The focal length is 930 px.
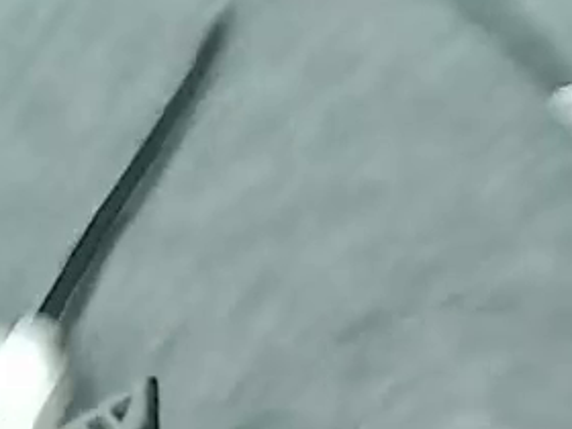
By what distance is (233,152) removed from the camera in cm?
24.5

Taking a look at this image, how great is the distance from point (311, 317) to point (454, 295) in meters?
0.04

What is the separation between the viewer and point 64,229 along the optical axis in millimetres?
234

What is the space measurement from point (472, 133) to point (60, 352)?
4.77 inches

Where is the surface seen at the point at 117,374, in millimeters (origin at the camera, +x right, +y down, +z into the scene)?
(-39, 37, 211)

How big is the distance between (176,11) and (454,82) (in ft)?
0.27

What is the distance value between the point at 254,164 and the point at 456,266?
0.06 metres

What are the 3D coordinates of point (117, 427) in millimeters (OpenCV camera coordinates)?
(-21, 26, 112)

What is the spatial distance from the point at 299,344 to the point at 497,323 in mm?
47

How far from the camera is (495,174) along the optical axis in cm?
24.2

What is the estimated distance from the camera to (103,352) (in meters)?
0.21

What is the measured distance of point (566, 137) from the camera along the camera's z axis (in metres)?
0.25

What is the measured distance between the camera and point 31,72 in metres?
0.26

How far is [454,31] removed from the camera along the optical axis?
26.9cm

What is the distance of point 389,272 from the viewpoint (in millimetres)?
226

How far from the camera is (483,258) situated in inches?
9.01

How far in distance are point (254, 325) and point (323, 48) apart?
8.7cm

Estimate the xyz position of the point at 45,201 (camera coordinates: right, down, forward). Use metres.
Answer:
(-0.063, -0.003, 0.239)
